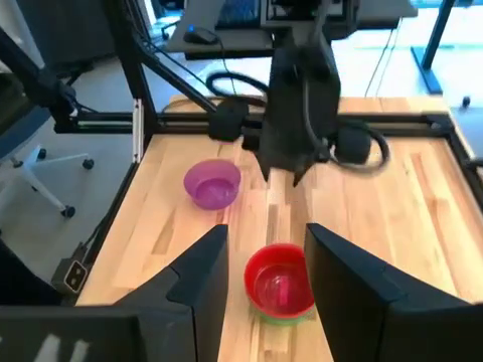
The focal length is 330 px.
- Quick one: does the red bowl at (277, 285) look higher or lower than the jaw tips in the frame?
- lower
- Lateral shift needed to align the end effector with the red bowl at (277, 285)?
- 5 cm right
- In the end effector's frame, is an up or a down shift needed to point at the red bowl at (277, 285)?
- down
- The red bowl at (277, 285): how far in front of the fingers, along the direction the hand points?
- 33 cm
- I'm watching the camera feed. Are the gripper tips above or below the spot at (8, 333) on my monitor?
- above
